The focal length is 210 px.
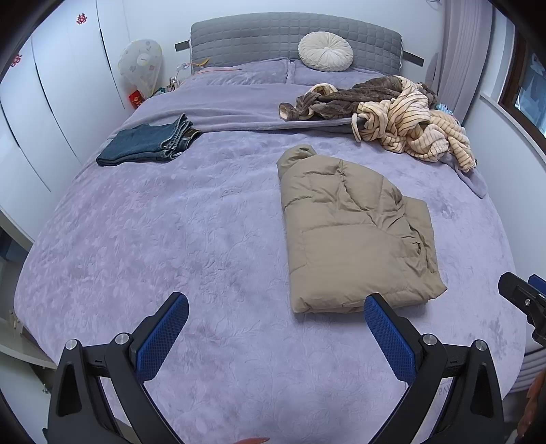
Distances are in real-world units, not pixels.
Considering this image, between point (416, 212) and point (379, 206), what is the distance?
0.350ft

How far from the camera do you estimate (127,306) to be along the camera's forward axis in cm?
34.8

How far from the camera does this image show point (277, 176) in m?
0.547

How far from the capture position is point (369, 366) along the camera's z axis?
0.287 metres

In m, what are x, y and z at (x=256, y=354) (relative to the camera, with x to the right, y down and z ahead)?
(-0.032, 0.208, 0.320)

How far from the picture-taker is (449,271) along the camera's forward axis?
0.376 meters

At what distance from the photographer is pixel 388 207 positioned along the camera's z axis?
0.359m

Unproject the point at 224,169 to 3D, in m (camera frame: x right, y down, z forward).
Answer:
(-0.143, -0.179, 0.563)

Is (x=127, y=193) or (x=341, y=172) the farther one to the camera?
(x=127, y=193)

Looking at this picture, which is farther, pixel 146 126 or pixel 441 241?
pixel 146 126

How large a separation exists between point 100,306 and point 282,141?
2.296 ft

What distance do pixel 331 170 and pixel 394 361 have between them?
37.9 centimetres

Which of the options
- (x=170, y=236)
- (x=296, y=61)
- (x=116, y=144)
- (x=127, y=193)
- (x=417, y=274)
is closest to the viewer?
(x=417, y=274)

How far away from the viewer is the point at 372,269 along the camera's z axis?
0.285 m

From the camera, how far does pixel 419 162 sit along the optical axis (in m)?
0.604

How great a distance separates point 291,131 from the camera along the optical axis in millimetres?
685

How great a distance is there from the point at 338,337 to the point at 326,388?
95 mm
